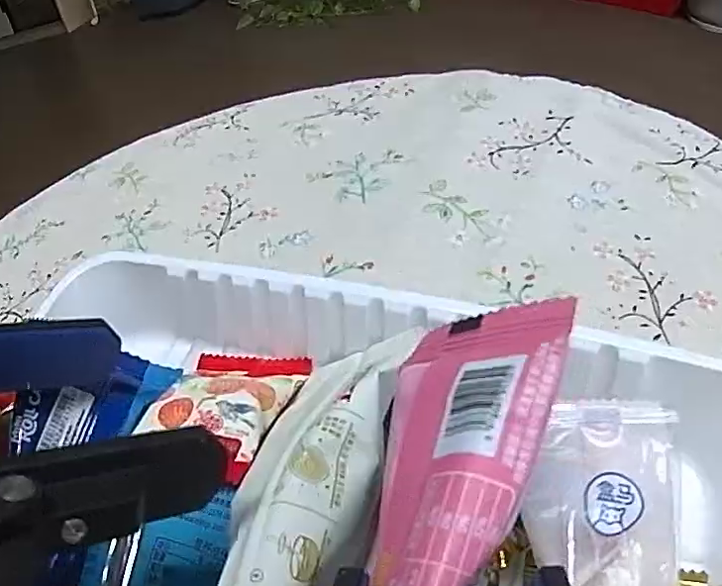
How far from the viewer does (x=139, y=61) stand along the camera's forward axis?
1.836 meters

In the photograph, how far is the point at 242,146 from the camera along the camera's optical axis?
342 mm

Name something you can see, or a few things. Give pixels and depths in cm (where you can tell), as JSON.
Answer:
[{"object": "white packet", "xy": [287, 518], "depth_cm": 12.8}, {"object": "clear wrapped sweet", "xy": [614, 507]}, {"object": "pink packet", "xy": [466, 537], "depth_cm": 9.4}]

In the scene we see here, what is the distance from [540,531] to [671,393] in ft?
0.234

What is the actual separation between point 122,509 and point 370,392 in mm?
74

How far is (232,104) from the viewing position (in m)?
1.438

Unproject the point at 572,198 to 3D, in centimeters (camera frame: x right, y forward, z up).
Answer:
(9.3, 26.0, 4.5)

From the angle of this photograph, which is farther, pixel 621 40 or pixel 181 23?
pixel 181 23

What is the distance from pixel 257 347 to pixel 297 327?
21mm

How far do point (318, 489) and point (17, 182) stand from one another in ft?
5.513

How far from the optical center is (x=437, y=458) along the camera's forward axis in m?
0.109

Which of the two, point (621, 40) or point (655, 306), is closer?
point (655, 306)

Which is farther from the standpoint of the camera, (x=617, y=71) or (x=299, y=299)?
(x=617, y=71)

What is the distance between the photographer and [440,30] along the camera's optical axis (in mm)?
1542

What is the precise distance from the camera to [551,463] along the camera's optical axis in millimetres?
135

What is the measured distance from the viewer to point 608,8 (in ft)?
5.180

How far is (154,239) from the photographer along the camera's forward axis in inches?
11.54

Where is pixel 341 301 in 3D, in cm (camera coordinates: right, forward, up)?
(-0.7, 20.1, -0.3)
